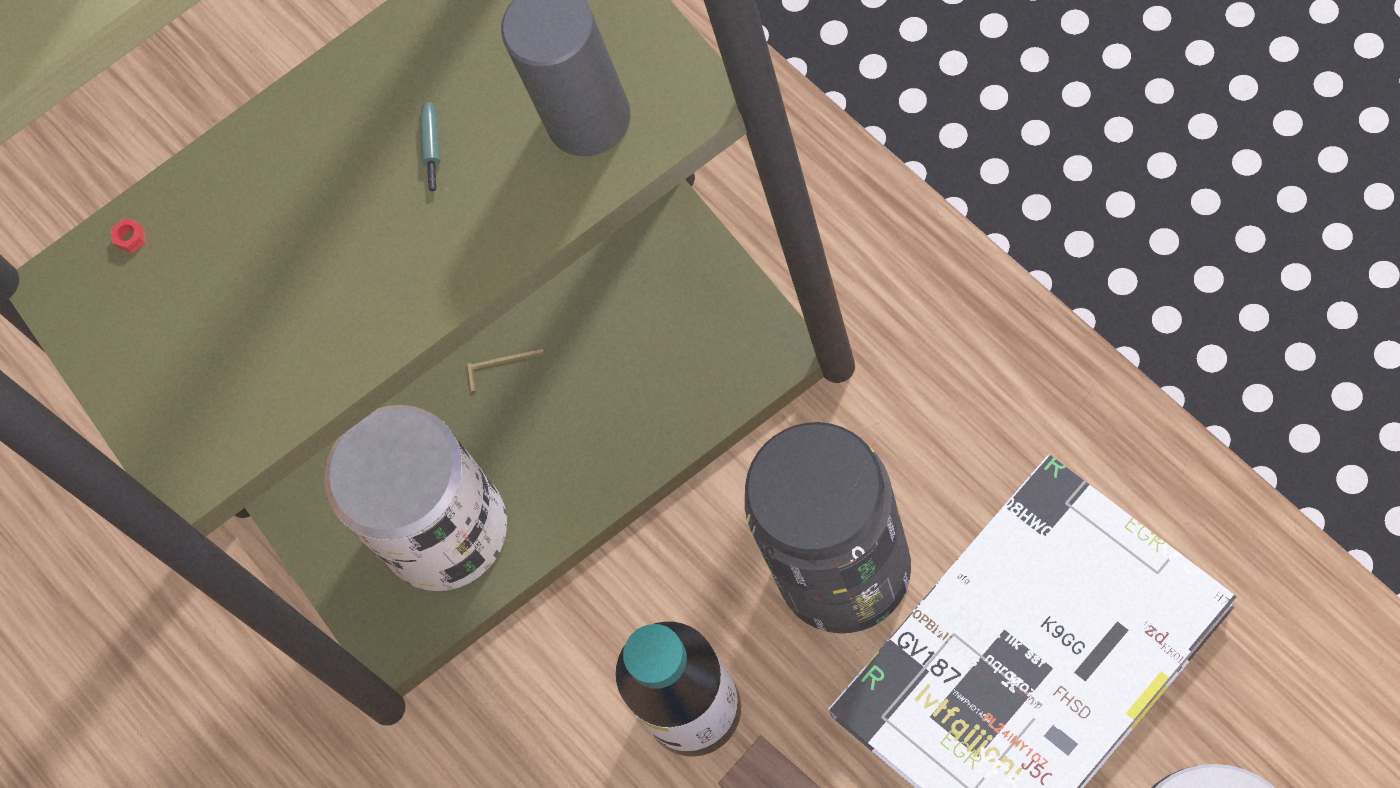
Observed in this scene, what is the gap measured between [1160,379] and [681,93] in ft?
3.278

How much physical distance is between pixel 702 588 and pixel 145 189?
15.87 inches

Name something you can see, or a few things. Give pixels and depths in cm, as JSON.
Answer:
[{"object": "cylinder", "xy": [567, 73], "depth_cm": 97.2}, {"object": "nut", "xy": [122, 230], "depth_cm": 106.4}]

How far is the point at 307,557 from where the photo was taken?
4.389ft

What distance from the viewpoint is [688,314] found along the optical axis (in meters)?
1.352

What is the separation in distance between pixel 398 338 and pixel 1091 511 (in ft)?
1.405

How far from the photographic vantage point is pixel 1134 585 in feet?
4.105

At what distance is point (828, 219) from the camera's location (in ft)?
4.521

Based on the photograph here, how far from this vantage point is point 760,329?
134.2cm

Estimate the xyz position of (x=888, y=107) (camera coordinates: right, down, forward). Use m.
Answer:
(0.167, -0.254, 2.084)

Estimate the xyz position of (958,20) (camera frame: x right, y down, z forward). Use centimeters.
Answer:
(23.1, -33.4, 210.3)

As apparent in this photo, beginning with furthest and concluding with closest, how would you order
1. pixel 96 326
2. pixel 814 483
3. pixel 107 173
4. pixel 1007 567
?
pixel 107 173 > pixel 1007 567 > pixel 814 483 > pixel 96 326

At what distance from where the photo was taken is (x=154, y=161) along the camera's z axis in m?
1.465

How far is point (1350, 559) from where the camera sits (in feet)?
4.136

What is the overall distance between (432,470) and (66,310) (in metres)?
0.234

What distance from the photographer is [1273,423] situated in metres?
1.930

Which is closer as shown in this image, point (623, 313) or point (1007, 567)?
point (1007, 567)

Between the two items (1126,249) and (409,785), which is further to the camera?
(1126,249)
